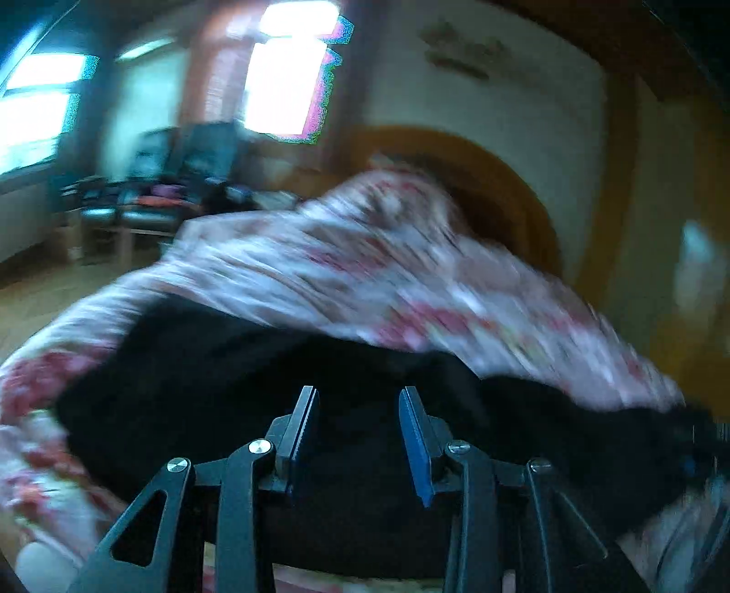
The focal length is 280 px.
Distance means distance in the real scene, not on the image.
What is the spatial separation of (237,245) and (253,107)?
184.9 centimetres

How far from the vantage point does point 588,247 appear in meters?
1.654

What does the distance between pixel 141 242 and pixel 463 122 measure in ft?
7.663

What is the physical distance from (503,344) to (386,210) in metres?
1.025

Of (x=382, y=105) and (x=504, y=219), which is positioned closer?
(x=382, y=105)

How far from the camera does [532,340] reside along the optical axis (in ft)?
1.544

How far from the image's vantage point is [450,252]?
0.755 m

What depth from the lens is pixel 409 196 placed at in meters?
1.358

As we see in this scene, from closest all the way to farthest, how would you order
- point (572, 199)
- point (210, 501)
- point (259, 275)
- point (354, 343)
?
point (210, 501)
point (354, 343)
point (259, 275)
point (572, 199)

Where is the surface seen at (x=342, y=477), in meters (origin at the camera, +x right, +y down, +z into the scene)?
(-0.012, 0.112, 0.176)

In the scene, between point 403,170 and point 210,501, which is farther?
point 403,170

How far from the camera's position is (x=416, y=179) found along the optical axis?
1446 millimetres

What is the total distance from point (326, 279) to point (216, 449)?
0.344 metres

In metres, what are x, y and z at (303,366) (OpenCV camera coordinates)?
(-0.050, 0.042, 0.247)

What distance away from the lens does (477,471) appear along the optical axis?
0.065 m

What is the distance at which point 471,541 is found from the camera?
4.3 cm

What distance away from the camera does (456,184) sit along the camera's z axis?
1.644 m

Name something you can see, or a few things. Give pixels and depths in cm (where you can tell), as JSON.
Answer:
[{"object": "floral bedspread", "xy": [365, 283], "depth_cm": 51.7}, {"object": "black pants", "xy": [228, 378], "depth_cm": 20.7}, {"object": "bright windows", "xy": [283, 82]}, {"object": "curved wooden headboard", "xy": [502, 182], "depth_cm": 160.7}]
